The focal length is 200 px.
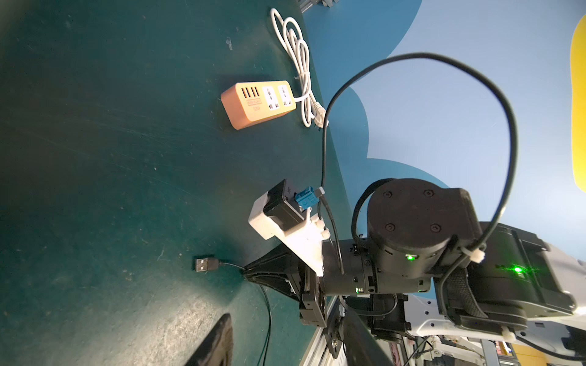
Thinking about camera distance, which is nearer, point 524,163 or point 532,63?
point 532,63

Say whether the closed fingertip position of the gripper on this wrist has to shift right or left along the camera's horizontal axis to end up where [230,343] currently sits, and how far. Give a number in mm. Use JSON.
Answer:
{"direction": "left", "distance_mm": 24}

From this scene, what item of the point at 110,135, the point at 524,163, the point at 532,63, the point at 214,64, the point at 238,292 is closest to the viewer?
the point at 110,135

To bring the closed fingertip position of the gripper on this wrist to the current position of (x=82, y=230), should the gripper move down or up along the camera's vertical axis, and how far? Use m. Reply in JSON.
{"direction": "up", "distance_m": 0.028}

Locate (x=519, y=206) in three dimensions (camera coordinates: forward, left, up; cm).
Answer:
(49.3, -55.5, -1.8)

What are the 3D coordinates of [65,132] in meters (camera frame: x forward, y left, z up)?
(0.150, 0.164, 0.045)

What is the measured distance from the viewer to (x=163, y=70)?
8.59 inches

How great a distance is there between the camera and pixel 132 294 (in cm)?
16.8

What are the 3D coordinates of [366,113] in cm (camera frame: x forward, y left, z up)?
(58.4, -22.0, 22.3)

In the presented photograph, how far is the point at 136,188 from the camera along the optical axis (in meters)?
0.18

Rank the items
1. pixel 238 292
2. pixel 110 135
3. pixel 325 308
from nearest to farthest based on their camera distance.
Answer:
1. pixel 110 135
2. pixel 325 308
3. pixel 238 292

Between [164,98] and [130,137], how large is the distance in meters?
0.06

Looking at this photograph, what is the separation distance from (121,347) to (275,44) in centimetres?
49.1

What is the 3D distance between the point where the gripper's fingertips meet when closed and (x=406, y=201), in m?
0.13

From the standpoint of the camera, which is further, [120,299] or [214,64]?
[214,64]

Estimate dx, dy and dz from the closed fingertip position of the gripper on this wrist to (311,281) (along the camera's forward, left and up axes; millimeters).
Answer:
(119, -23, -32)

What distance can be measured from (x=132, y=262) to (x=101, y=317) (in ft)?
0.13

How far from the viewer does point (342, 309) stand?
471 mm

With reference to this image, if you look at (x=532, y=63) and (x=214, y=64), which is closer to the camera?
(x=214, y=64)

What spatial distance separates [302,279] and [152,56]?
0.27m

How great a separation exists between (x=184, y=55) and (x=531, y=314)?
412 millimetres

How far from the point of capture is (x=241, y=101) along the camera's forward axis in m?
0.27

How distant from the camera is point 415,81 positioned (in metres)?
0.51

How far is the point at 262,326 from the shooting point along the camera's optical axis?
0.910ft

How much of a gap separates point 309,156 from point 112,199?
0.37 metres

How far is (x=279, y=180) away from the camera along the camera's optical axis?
1.183 feet

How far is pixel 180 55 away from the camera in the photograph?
238 millimetres
